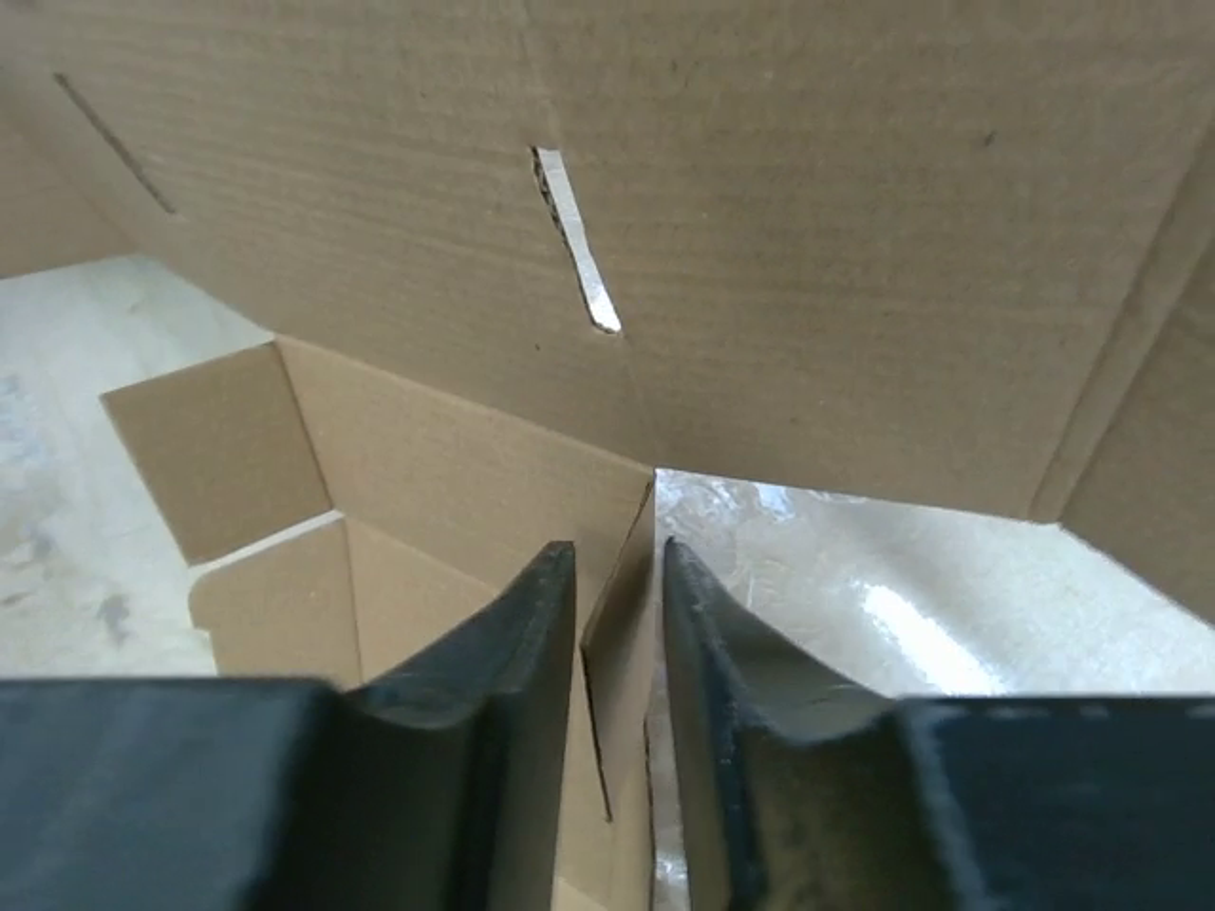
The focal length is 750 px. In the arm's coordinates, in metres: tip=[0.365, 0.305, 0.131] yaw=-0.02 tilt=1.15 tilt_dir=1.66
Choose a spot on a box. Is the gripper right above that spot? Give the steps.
Box: pixel (811, 181)
Spot straight below the gripper: (615, 556)
Gap right in the picture ~ 0.040 m
Gap up in the picture ~ 0.026 m
Picture right, in the arm's axes = (cos(yaw), sin(yaw)) = (cos(-0.02), sin(-0.02)) = (1.000, -0.020)
Picture up, in the arm's axes = (-sin(yaw), cos(yaw)) = (0.020, 1.000)
Move = gap right * picture right + gap up * picture up = 0.040 * (1.000, -0.020) + 0.026 * (0.020, 1.000) = (0.041, 0.025) m
New position = tip + move = (0.365, 0.305) + (0.041, 0.025) = (0.406, 0.330) m
Length of the move = sqrt(0.041**2 + 0.025**2) = 0.048 m
Lined up (within 0.02 m)? 0.048 >= 0.02, so no
